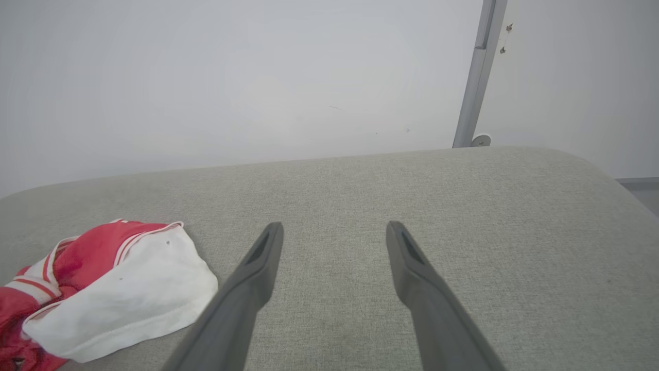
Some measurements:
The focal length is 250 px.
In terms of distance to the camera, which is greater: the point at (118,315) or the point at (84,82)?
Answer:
the point at (84,82)
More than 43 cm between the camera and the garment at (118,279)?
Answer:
no
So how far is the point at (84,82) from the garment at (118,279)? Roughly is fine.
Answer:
~49 cm
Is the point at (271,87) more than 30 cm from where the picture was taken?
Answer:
yes
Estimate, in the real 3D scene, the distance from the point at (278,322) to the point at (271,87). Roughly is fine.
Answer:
~42 cm
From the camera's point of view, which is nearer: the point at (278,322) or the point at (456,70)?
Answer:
the point at (278,322)
